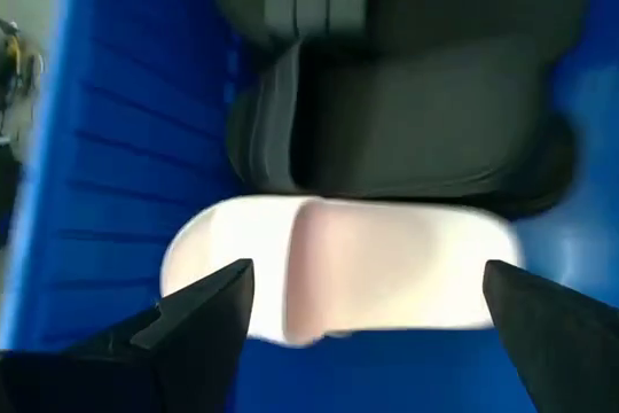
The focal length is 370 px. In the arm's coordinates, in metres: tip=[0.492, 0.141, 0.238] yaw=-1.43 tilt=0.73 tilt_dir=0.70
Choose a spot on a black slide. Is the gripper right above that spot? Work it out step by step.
Black slide: at (402, 126)
Where the gripper would land: (455, 291)
Offset right in the picture ≈ -0.020 m
Offset up in the picture ≈ 0.108 m
Picture right, in the arm's axes = (cos(yaw), sin(yaw)) = (cos(-1.43), sin(-1.43)) = (0.140, -0.990)
Picture up, in the arm's axes = (-sin(yaw), cos(yaw)) = (0.990, 0.140)
Move = offset right × picture right + offset up × picture up = -0.020 × (0.140, -0.990) + 0.108 × (0.990, 0.140) = (0.104, 0.035) m
Goal = tip + move = (0.492, 0.141) + (0.104, 0.035) = (0.596, 0.176) m
Length of the move = √(0.104² + 0.035²) = 0.110 m
Lined up (within 0.02 m)? 0.110 ≥ 0.02, so no
